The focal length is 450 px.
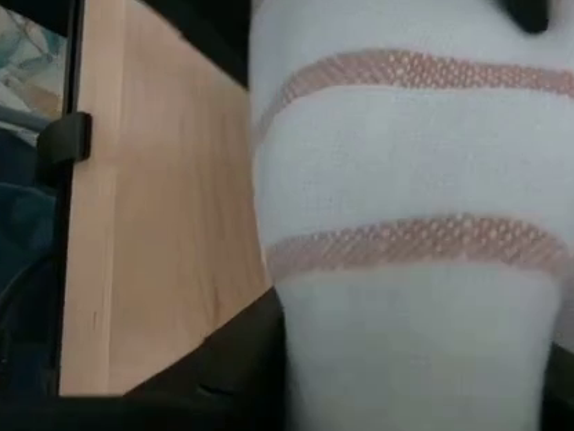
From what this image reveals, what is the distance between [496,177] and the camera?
0.247 feet

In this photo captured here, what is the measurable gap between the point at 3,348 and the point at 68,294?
4.6cm

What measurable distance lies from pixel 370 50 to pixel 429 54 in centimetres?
1.1

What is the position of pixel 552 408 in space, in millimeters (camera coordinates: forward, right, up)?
(57, 36, -26)

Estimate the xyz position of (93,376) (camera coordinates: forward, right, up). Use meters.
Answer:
(0.205, -0.086, -0.072)

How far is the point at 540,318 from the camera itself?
0.230ft

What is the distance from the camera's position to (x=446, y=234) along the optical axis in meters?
0.073

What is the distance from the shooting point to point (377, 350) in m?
0.071

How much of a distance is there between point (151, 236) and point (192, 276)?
33 millimetres

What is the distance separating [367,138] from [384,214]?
1.4cm

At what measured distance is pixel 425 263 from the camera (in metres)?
0.072

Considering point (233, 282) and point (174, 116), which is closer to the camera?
point (233, 282)

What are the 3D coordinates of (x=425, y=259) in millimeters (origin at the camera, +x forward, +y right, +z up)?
(72, 23, -7)

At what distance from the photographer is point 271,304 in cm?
9.0

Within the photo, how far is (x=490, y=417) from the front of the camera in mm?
65

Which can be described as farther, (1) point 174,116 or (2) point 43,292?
(2) point 43,292

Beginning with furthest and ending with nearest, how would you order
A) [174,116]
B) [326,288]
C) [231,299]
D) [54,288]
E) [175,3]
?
[54,288], [174,116], [231,299], [175,3], [326,288]

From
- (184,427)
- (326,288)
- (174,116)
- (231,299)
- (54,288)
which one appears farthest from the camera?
(54,288)

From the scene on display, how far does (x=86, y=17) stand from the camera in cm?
25.7

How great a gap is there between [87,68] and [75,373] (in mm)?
156

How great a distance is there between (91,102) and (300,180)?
0.645ft

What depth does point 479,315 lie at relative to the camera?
6.9 centimetres
